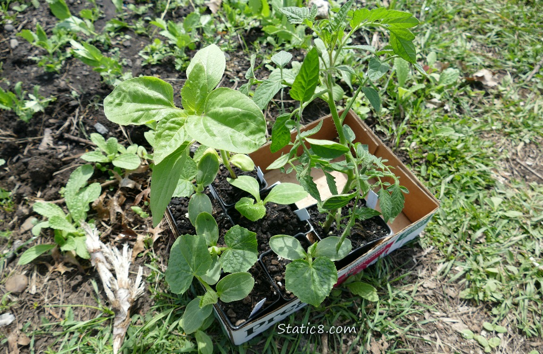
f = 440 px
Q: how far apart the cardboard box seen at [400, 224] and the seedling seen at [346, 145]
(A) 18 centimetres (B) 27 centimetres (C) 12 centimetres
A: B
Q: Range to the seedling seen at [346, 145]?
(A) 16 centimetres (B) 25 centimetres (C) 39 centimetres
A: C
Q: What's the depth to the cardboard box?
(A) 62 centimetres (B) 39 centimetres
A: A
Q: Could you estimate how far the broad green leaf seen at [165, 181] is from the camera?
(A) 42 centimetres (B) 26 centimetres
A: A
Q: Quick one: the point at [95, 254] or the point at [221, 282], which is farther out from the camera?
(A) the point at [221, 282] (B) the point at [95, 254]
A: B
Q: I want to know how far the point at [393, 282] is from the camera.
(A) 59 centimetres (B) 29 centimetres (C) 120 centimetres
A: A
